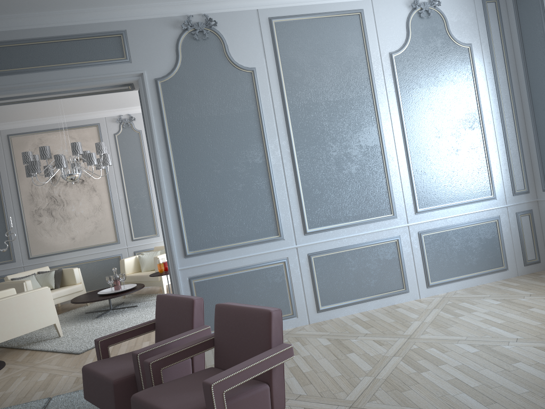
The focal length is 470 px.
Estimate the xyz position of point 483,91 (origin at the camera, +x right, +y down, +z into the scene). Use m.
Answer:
(1.94, -0.96, 4.33)

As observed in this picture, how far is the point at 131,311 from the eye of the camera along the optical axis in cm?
559

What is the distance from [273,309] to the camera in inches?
84.7

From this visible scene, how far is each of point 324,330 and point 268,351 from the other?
1.75 meters

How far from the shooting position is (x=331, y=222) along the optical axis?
4.01 metres

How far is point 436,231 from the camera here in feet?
13.8

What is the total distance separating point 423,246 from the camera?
4.16m

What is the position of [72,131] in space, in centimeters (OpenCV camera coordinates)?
(-299, -96, 704)

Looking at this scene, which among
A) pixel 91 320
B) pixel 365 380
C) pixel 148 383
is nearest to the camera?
pixel 148 383

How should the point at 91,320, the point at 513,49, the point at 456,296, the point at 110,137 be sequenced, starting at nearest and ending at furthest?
the point at 456,296
the point at 513,49
the point at 91,320
the point at 110,137

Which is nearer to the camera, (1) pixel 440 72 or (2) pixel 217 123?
(2) pixel 217 123

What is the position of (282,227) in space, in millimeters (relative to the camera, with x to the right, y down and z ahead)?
(82, 261, 3924)

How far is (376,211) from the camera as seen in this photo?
410 centimetres

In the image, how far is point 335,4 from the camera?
4059mm

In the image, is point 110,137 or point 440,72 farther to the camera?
point 110,137

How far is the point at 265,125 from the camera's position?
391cm

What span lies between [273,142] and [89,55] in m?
1.59

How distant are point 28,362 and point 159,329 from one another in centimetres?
206

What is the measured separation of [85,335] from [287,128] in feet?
9.76

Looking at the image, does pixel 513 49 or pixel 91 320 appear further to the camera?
pixel 91 320

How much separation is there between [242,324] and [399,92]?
9.02 feet

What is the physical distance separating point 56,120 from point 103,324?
339cm

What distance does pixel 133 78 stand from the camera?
146 inches
